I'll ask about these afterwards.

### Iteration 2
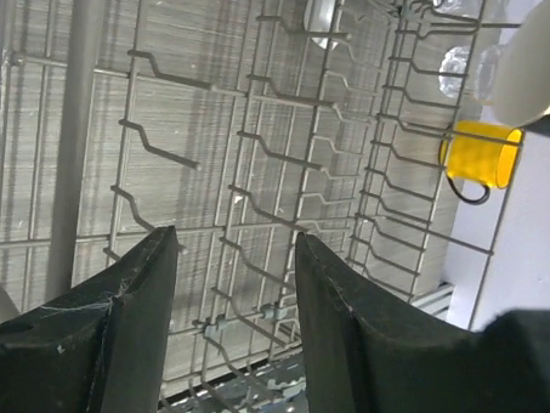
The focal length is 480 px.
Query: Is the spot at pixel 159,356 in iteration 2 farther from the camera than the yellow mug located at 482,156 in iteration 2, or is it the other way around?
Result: the yellow mug located at 482,156 in iteration 2
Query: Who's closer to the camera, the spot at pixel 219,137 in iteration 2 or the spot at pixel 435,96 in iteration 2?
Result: the spot at pixel 219,137 in iteration 2

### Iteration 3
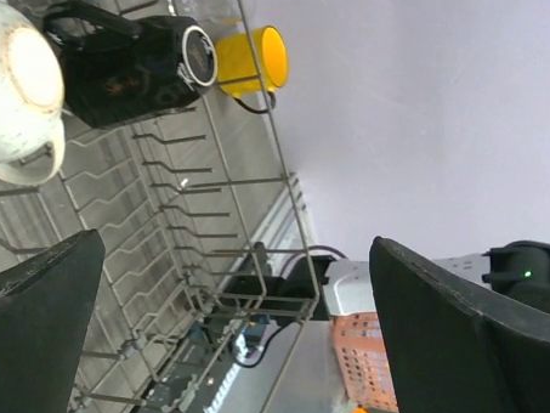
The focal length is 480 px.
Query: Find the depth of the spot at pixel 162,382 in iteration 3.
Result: 537 mm
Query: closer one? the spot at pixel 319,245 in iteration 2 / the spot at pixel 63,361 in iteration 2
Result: the spot at pixel 63,361 in iteration 2

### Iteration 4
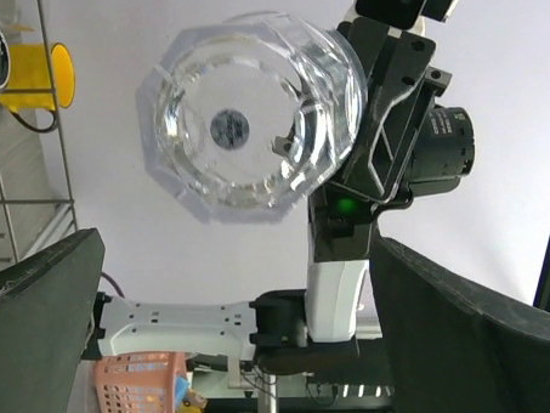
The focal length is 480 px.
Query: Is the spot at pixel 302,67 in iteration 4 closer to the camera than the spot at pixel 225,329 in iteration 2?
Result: yep

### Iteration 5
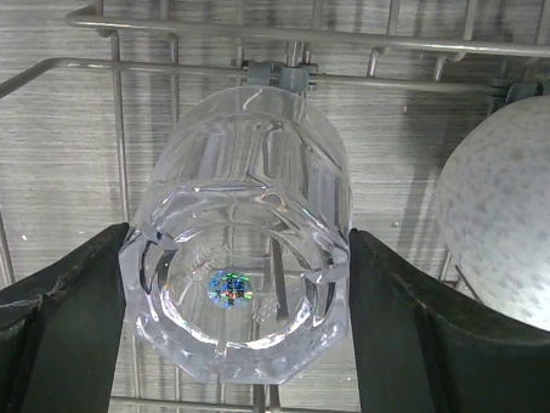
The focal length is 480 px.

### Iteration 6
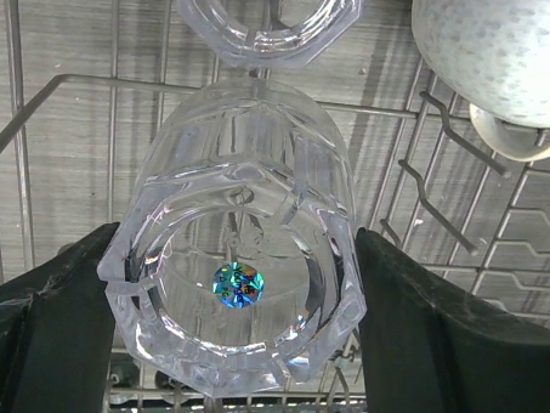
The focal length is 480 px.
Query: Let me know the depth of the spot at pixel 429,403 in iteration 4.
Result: 107 mm
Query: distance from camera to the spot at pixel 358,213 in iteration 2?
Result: 585 mm
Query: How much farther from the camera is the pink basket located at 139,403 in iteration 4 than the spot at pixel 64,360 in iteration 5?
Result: 925 mm
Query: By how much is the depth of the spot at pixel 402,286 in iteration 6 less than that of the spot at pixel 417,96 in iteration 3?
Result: 685 mm
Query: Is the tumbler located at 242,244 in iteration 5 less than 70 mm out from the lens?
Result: nope
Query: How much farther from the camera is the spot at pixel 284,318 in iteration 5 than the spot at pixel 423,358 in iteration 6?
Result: 49 mm
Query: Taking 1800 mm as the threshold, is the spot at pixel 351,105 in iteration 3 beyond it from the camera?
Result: nope
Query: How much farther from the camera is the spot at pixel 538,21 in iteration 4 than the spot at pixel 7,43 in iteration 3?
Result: 534 mm
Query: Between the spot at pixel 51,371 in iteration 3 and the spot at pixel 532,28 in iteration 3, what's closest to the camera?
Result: the spot at pixel 51,371 in iteration 3
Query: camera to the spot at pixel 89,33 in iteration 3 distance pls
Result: 372 mm
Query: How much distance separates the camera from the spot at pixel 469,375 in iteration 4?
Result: 89 mm
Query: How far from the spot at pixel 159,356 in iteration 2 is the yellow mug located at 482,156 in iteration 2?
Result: 645 mm
